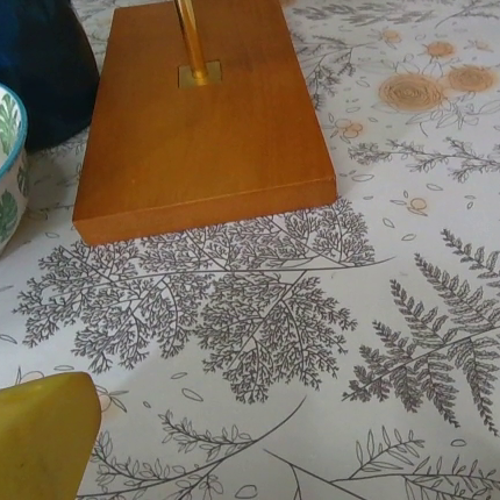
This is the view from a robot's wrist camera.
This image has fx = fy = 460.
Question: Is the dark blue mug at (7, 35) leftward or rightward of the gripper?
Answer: left

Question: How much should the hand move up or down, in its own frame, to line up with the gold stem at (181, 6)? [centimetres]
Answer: 7.3cm up

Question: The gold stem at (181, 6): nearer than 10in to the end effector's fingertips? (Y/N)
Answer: Y

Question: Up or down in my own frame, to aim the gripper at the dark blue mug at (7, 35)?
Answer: up

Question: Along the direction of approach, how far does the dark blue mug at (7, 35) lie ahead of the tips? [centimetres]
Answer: 16.0cm

